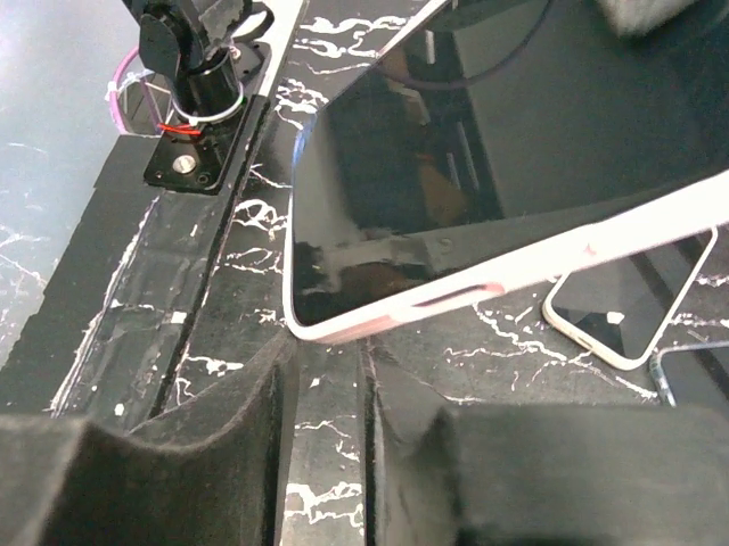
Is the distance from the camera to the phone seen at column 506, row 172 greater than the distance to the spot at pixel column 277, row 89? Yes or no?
No
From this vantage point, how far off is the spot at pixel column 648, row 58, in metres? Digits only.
0.075
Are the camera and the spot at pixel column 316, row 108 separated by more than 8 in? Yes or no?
Yes
